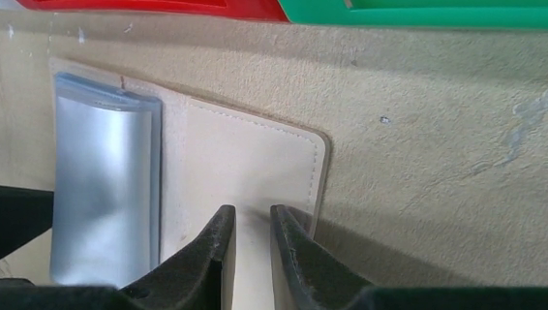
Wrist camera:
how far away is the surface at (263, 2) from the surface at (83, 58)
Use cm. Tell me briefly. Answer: Best guess: 14.0 centimetres.
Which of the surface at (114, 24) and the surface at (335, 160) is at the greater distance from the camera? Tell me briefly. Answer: The surface at (114, 24) is further away.
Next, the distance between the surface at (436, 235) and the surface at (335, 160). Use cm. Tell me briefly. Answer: Straight line: 3.7 centimetres.
